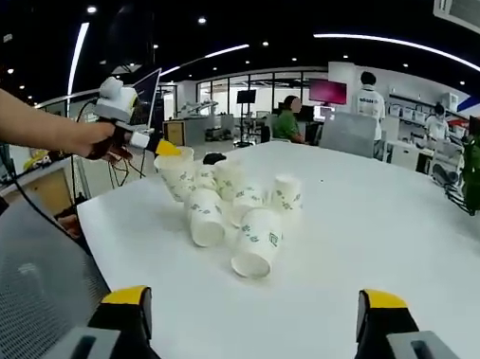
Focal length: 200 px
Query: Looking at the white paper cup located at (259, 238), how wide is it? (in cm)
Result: 5.7 cm
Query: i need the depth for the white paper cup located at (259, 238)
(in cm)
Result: 25.0 cm
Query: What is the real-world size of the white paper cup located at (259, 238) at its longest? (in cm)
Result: 10.0 cm
